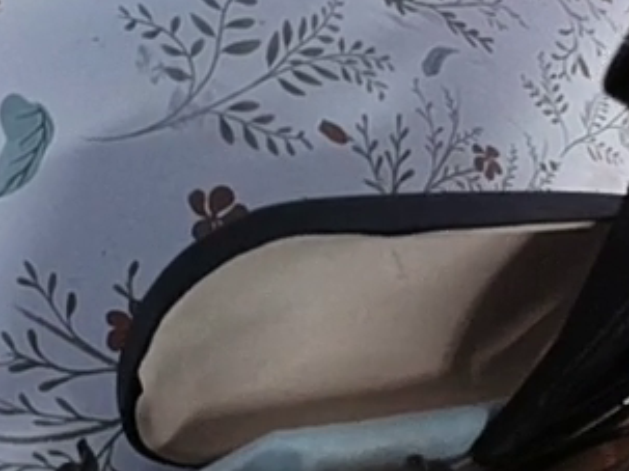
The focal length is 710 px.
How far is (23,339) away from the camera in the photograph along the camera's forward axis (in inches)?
5.21

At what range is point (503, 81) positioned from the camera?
25.4 centimetres

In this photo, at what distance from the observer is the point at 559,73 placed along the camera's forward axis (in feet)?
0.918

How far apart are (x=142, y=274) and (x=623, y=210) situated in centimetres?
10.5

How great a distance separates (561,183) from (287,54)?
0.118 meters

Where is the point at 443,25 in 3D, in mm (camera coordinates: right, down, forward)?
(47, -75, 245)

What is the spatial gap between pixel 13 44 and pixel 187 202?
56 millimetres

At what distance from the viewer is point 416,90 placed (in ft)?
0.732

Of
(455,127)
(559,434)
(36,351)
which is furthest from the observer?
(455,127)

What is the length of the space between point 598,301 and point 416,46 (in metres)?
0.122

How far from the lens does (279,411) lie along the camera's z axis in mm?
148

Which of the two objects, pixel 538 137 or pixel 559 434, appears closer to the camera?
pixel 559 434

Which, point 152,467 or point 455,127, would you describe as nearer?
point 152,467

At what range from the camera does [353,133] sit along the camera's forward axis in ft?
0.661

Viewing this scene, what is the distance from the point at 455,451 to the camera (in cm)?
15.3

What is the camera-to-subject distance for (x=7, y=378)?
128 mm

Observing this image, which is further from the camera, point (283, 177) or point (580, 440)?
point (283, 177)

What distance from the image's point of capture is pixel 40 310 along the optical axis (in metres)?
0.136

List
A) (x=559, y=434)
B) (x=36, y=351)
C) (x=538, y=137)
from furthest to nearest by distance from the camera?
(x=538, y=137), (x=559, y=434), (x=36, y=351)

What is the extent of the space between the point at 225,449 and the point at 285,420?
1.5 cm

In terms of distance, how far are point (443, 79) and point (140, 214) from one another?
12.3 cm

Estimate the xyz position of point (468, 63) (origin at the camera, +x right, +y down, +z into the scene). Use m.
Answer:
(0.056, -0.061, 0.245)

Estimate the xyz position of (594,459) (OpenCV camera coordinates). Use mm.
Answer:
(69, 56, 161)
